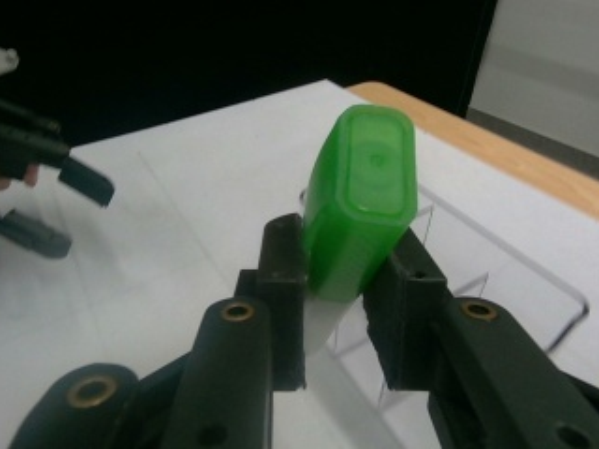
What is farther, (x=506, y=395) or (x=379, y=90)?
(x=379, y=90)

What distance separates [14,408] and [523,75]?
1.957 meters

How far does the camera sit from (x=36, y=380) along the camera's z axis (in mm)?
248

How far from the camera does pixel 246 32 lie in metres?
0.973

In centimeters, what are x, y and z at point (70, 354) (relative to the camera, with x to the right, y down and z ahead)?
(-14.9, 8.5, 26.2)

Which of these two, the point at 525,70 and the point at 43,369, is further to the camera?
the point at 525,70

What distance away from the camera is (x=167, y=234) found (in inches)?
13.84

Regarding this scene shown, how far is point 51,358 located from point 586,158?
1.933 m

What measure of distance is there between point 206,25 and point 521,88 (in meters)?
1.403

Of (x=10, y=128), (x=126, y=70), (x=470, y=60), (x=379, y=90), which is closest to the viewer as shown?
(x=10, y=128)

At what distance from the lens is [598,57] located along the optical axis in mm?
1449

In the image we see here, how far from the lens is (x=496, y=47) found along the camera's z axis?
171.8 centimetres

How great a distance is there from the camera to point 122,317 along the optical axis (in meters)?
0.285

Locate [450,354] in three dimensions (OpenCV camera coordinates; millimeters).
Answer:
(25, 22, 68)

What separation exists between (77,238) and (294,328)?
330 mm

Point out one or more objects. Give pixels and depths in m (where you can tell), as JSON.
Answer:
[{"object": "green cap", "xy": [365, 188], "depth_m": 0.071}, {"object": "box", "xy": [510, 259]}]

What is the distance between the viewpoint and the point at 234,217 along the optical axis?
0.368 metres

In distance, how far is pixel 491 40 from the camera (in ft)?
5.639
